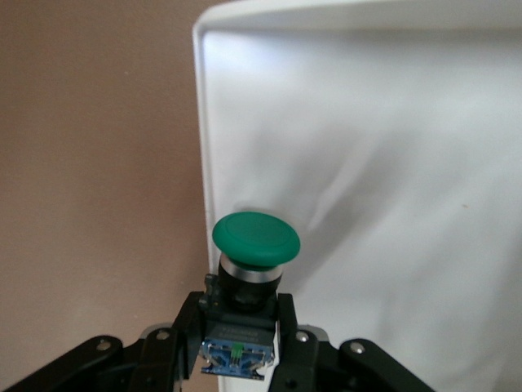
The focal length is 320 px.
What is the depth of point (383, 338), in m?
0.23
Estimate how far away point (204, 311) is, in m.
0.14
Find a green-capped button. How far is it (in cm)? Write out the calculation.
Location: (258, 240)
Endpoints: (213, 228), (299, 250)
Apparent size = √((299 − 213)² + (250 − 228)²) = 89 px
True size ≈ 3.8 cm
Distance = focal length × true size / apparent size = 320 × 3.8 / 89 = 13.7 cm
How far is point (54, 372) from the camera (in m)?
0.10
